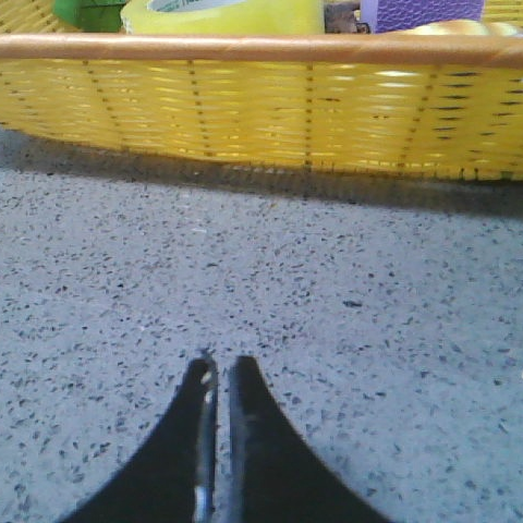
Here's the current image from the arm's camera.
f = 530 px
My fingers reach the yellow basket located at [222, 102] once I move 0.1 inches to the right, 2.0 inches up and 5.2 inches forward.
